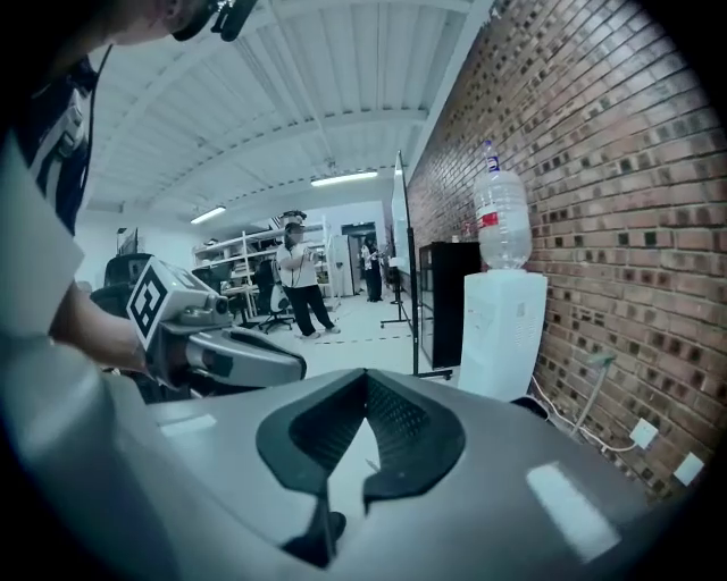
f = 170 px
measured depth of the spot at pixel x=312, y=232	3.63 m
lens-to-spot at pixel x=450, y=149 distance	1.28 m
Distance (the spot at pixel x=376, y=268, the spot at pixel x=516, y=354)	3.33 m
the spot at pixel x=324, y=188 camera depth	3.38 m
